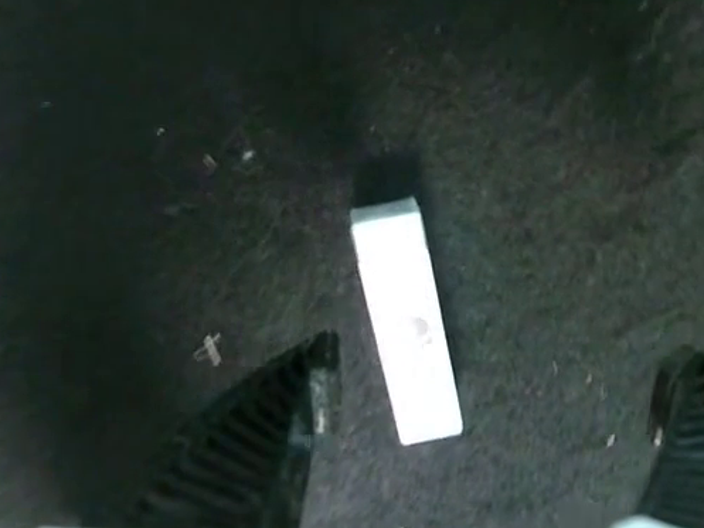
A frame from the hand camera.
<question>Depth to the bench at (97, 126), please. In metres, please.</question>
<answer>0.160 m</answer>
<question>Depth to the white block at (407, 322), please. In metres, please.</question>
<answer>0.166 m</answer>
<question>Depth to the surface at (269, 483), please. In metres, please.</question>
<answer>0.095 m</answer>
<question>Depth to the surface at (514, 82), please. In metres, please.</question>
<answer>0.160 m</answer>
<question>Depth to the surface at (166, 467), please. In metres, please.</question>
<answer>0.094 m</answer>
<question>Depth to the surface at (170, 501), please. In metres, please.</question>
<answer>0.088 m</answer>
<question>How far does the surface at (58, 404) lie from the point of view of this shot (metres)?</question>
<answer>0.182 m</answer>
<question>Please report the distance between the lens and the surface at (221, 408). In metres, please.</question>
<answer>0.107 m</answer>
